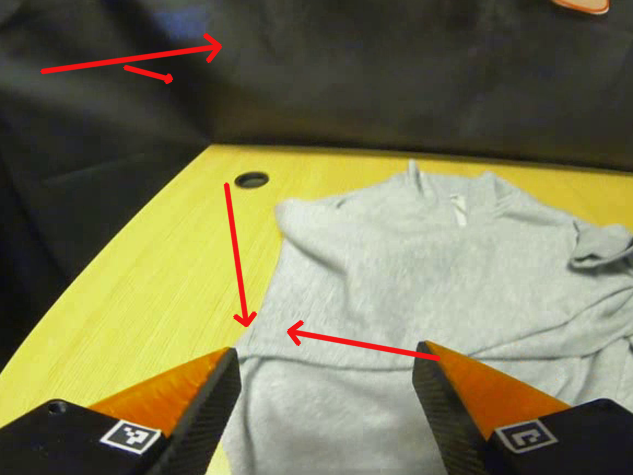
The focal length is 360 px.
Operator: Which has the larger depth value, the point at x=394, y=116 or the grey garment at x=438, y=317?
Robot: The point at x=394, y=116 is farther.
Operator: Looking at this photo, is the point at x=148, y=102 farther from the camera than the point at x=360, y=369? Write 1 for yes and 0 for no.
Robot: 1
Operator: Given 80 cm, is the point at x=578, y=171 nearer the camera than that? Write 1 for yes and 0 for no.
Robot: 1
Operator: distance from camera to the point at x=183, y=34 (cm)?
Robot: Approximately 42.3 cm.
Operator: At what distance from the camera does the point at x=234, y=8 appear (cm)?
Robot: I'd estimate 39.1 cm.
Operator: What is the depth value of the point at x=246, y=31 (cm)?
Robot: Depth: 42.1 cm.
